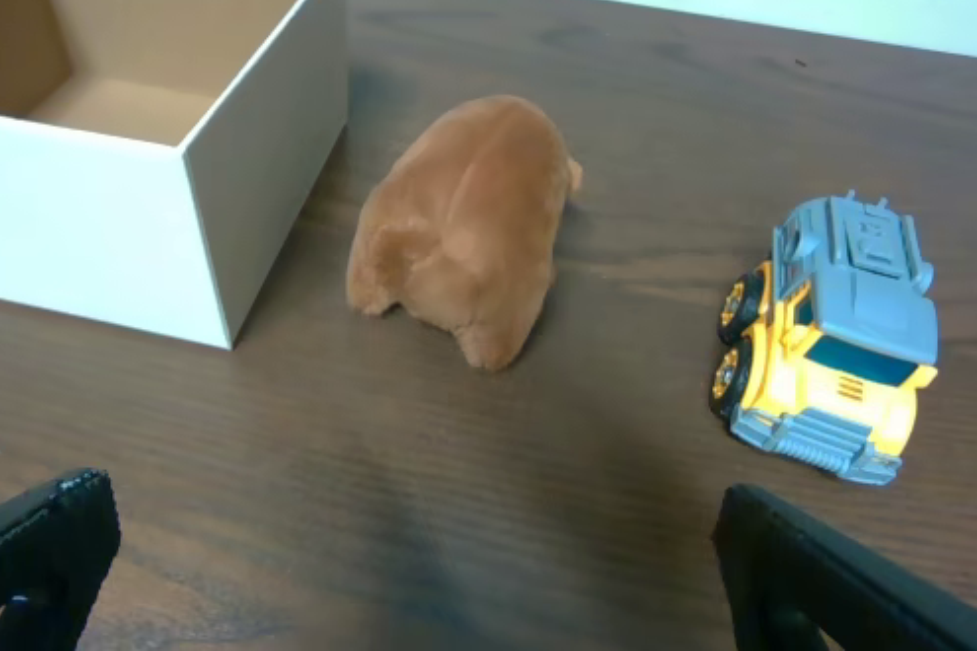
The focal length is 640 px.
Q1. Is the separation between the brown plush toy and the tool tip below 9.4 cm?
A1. No.

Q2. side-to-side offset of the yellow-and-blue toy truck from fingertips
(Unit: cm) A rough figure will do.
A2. For the yellow-and-blue toy truck: 14 cm right.

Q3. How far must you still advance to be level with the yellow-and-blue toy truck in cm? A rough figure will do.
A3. Around 13 cm forward.

